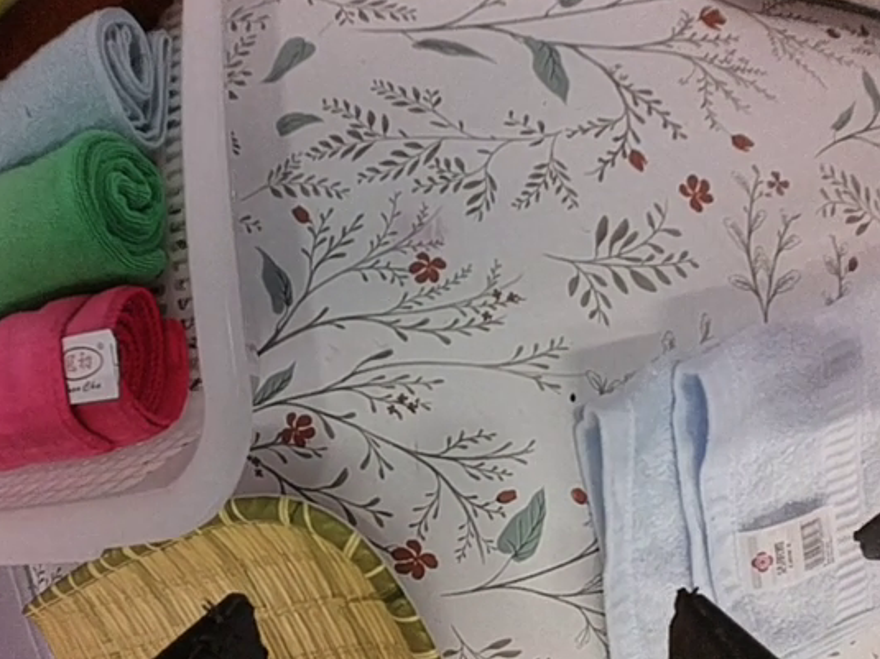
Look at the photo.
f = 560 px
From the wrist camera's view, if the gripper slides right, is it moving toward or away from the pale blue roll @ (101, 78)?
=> away from
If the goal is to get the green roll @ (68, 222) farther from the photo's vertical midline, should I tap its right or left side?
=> right
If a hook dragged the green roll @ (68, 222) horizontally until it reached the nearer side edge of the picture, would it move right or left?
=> left
